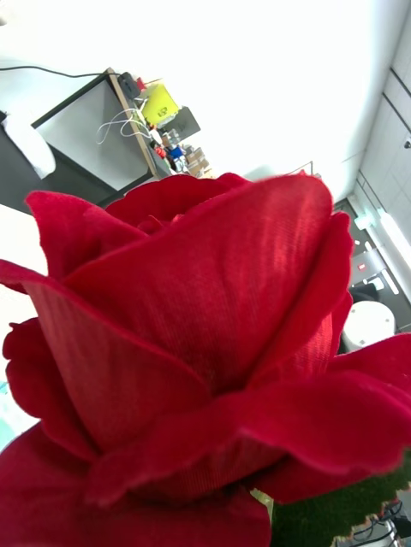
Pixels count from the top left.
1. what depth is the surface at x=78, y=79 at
1.89 m
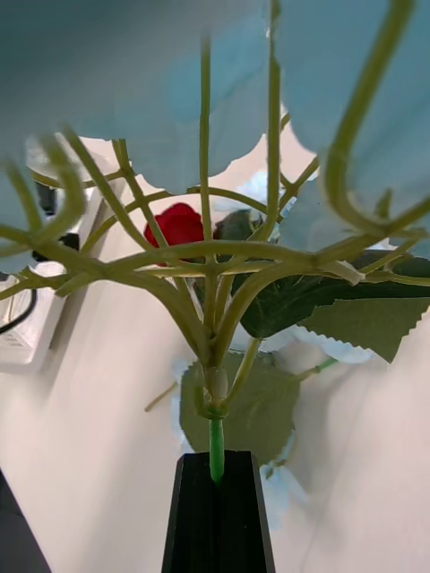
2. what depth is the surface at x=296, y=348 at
0.31 m
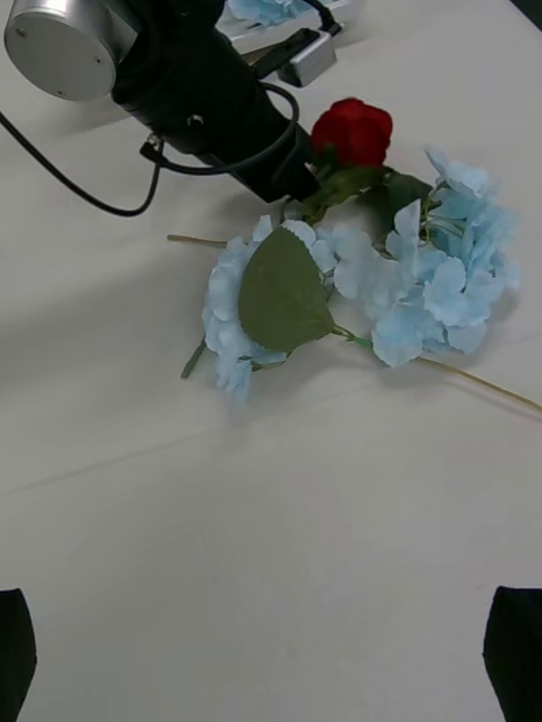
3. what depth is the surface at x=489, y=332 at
0.41 m
